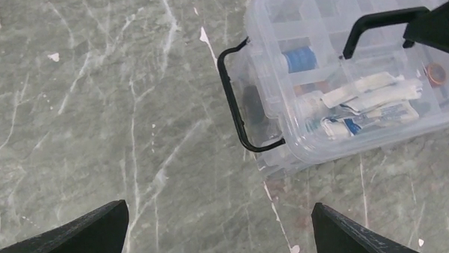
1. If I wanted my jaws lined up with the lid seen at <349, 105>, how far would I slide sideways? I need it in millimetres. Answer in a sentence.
The left/right gap between the gripper fingers and the lid seen at <349, 105> measures 111 millimetres to the right.
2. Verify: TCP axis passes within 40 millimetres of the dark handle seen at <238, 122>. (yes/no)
no
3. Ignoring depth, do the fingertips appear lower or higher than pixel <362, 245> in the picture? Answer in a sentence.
The fingertips are higher in the picture.
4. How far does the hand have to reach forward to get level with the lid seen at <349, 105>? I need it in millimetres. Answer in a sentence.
The forward offset of the lid seen at <349, 105> from the gripper's fingertips along the gripper's pointing direction is 152 millimetres.
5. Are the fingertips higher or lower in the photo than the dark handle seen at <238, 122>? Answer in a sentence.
In the photo, the fingertips appear lower than the dark handle seen at <238, 122>.
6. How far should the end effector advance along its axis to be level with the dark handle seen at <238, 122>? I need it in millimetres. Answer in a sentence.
Counting only the direction the gripper points, the dark handle seen at <238, 122> is ahead of the jaw tips by 155 millimetres.
